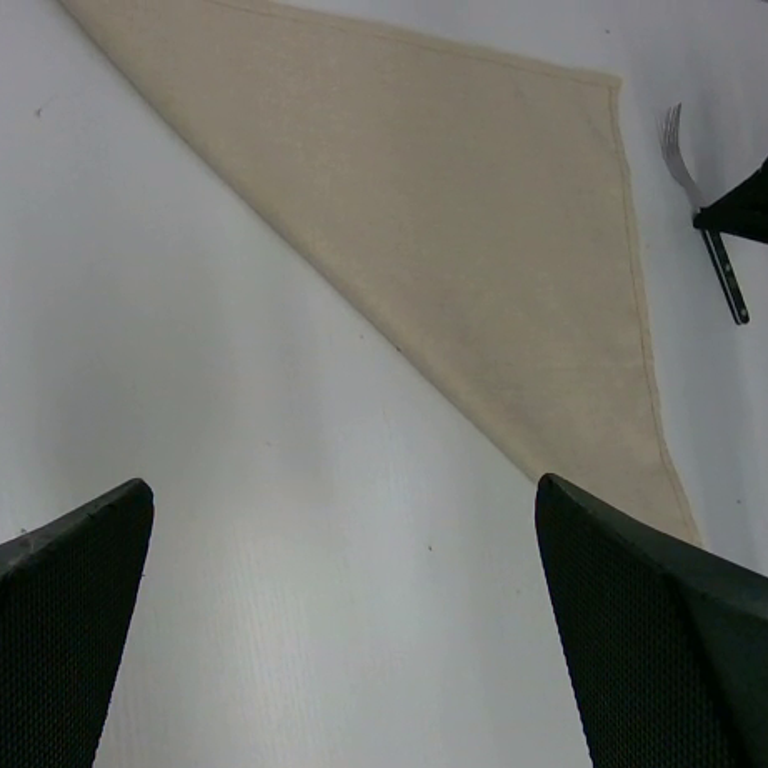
Input: Euclidean distance, fingertips → the tan cloth napkin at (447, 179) (cm)?
Output: 39.0 centimeters
